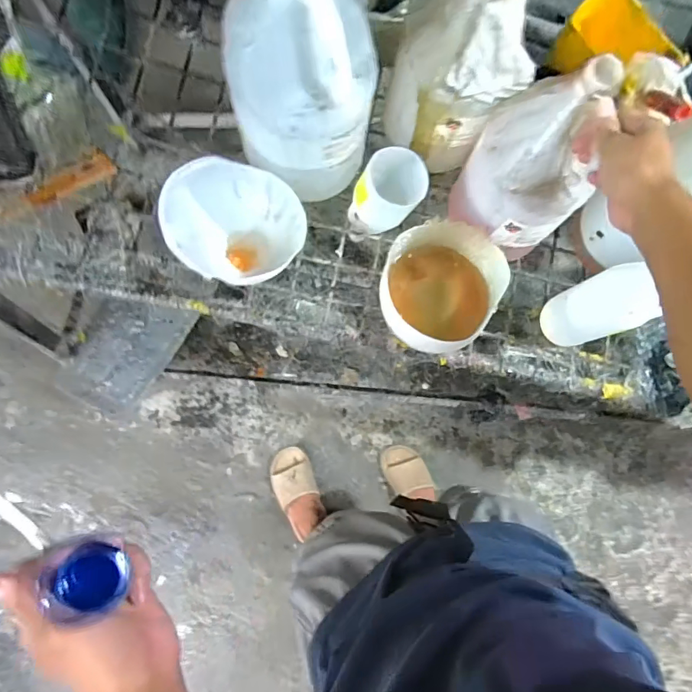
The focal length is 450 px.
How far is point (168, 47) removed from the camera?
28.85 inches

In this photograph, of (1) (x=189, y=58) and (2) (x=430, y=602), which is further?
(1) (x=189, y=58)

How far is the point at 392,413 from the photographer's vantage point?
1.434 metres

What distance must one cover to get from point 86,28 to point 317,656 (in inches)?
33.77

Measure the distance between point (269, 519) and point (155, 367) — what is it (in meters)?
0.558

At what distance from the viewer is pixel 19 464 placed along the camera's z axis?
1346 mm

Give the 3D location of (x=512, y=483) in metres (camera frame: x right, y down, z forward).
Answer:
(0.546, 0.456, 1.386)

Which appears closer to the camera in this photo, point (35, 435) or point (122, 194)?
point (122, 194)

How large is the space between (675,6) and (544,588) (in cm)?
177.4

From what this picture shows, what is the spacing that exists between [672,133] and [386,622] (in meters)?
0.639

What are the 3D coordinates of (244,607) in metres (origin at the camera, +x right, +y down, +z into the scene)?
(-0.303, 0.794, 1.293)

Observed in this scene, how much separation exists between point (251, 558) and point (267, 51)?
4.174ft

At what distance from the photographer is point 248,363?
4.770 ft

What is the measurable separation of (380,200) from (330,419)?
0.896 meters

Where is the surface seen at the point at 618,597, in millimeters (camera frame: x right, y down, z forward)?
(901, 834, 1332)

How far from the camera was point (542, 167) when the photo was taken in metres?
0.526

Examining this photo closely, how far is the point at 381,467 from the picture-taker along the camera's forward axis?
1.387 metres

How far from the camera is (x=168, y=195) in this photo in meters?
0.587

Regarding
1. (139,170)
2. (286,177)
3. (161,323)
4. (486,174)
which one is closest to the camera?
(486,174)

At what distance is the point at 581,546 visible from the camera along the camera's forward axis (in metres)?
1.346

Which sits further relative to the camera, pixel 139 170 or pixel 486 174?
pixel 139 170

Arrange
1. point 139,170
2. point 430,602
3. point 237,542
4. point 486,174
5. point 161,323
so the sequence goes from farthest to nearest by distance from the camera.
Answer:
point 237,542 > point 161,323 > point 139,170 > point 486,174 > point 430,602

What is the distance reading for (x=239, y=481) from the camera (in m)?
1.361
